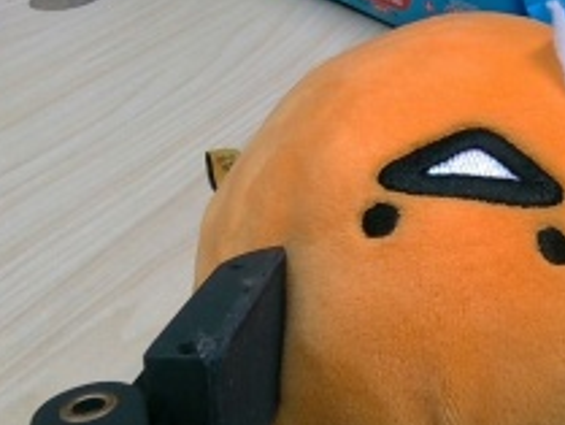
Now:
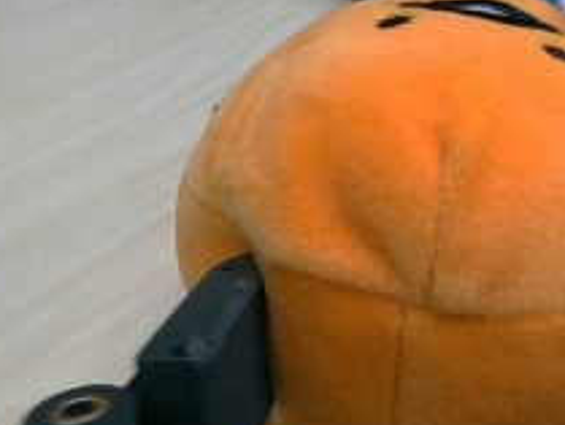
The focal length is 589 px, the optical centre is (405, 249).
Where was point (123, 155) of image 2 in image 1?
[108, 160]
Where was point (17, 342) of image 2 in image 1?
[27, 337]
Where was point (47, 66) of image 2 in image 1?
[26, 83]
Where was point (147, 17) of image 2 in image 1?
[119, 29]
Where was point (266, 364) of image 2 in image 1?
on the gripper
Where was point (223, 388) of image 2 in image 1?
on the gripper
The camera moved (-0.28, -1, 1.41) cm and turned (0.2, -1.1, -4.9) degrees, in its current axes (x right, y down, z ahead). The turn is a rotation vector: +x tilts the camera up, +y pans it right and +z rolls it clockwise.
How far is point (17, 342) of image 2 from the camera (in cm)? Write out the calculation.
Match in image 1: (27, 337)
Lens distortion: small
With the camera's turn undone = (27, 337) rotated by (-0.2, 1.1, 4.9) degrees = (36, 306)
Parallax in y = 306 - 342 = -36 px
Pixels from centre = 306 - 249 = 57 px
Depth = (focal length * move down - pixels from centre * move ahead) / parallax = (589 * (-1) - 57 * 1.41) / (-36) = (-589 - 80.37) / (-36) = -669.37 / (-36) = 18.6 cm
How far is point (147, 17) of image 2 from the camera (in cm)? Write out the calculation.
Match in image 1: (119, 29)
Lens distortion: small
With the camera's turn undone = (119, 29) rotated by (-0.2, 1.1, 4.9) degrees = (153, 10)
Parallax in y = 10 - 17 = -7 px, too small to triangulate
Estimated depth ~ 35.1 cm
